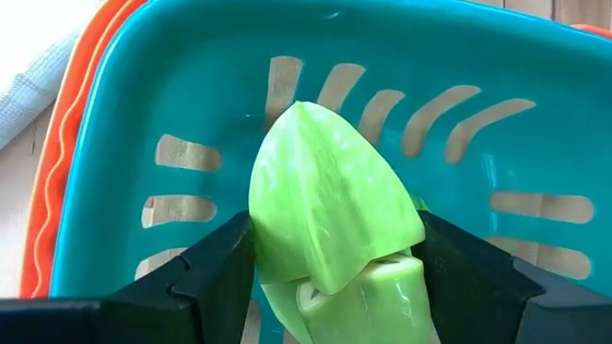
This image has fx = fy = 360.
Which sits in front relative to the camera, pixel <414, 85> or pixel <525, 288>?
pixel <525, 288>
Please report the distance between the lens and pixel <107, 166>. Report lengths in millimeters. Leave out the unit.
110
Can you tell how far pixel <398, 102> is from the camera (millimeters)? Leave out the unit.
176
